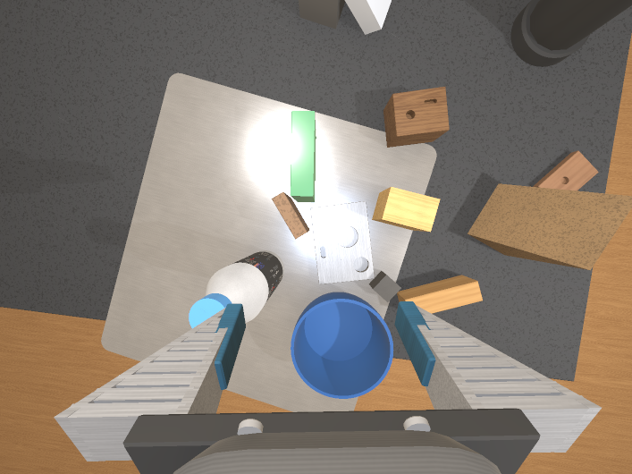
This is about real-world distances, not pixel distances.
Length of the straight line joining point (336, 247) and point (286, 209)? Approximately 0.10 metres.
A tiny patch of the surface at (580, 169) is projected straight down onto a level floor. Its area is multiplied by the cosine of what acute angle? Approximately 0°.
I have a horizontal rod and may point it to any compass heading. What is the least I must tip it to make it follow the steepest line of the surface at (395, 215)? Approximately 0°.
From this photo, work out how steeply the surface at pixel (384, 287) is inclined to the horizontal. Approximately 0°.
